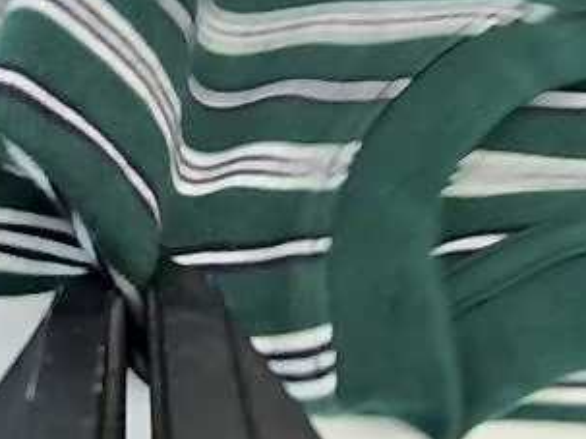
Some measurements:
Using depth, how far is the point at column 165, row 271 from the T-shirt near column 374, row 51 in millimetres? 116 mm.
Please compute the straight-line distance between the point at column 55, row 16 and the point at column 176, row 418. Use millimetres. 61 mm.
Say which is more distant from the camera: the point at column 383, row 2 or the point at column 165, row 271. The point at column 383, row 2.
